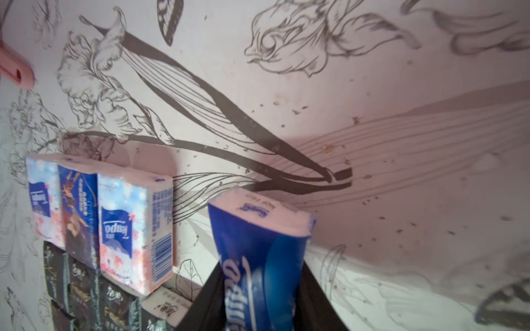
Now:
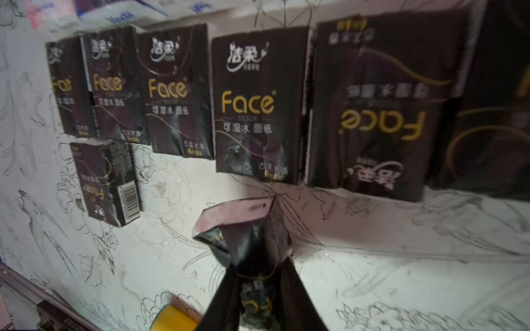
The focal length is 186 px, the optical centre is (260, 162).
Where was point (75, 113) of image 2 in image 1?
[57, 291]
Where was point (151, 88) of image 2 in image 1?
[105, 311]
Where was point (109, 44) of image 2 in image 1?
[83, 273]
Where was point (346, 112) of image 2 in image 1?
out of view
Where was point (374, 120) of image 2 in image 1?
out of view
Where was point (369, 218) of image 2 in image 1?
out of view
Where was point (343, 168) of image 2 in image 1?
out of view
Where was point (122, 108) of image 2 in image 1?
[88, 309]
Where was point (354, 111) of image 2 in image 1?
out of view
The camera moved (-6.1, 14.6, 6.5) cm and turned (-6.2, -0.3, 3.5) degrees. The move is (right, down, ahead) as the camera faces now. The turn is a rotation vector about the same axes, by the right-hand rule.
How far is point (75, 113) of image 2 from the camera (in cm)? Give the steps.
Same point in image 1: (57, 291)
Lens distortion: small, but non-square pixels can throw off triangulation
Depth ≈ 13.5 cm
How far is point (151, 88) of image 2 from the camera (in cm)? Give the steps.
Same point in image 1: (105, 311)
Lens distortion: small, but non-square pixels can throw off triangulation
Depth ≈ 10.4 cm
